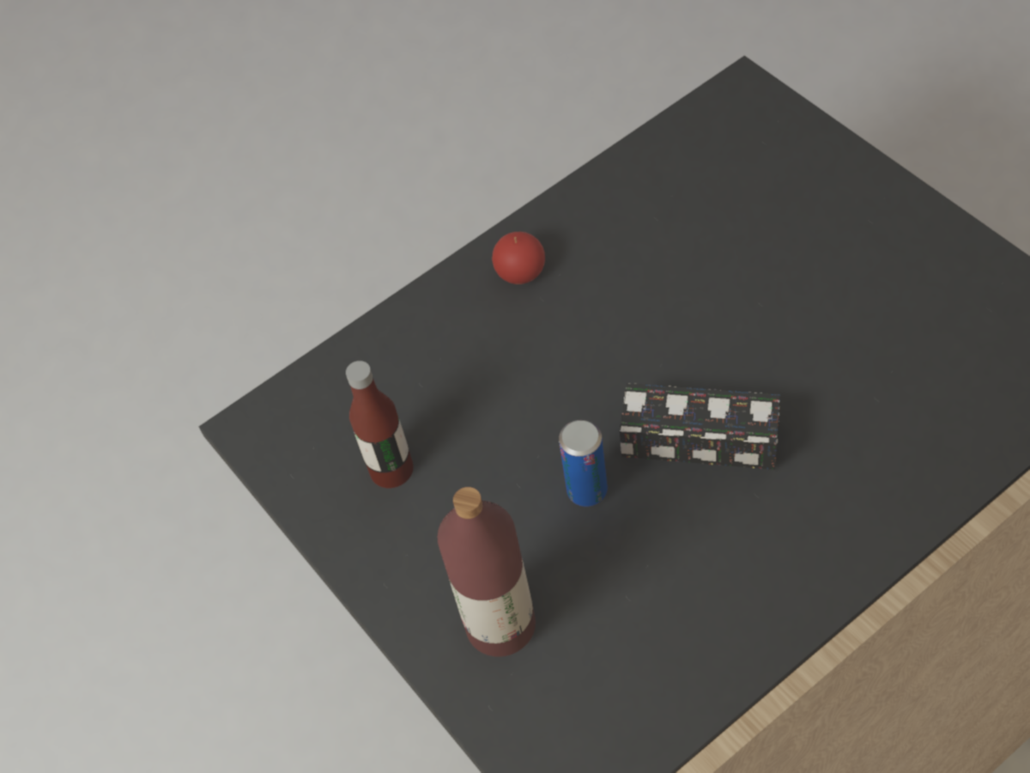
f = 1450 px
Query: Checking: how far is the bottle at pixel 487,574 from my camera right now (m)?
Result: 1.61
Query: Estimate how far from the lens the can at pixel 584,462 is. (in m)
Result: 1.80
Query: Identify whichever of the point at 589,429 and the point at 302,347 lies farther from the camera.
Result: point at 302,347
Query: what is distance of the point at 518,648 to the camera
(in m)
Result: 1.79
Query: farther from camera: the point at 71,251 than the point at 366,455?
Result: Yes.
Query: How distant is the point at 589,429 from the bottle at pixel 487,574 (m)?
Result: 0.28
